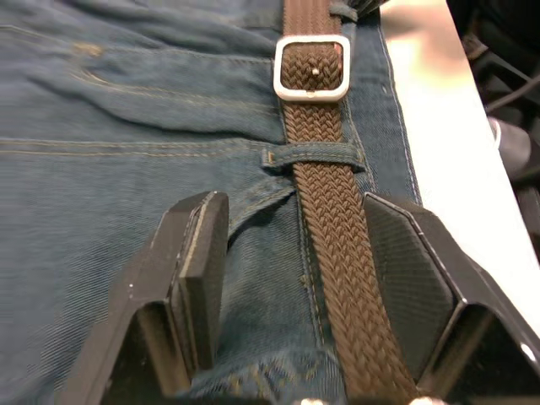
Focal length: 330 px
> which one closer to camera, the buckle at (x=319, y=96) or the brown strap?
brown strap
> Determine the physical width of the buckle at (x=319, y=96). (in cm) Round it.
4
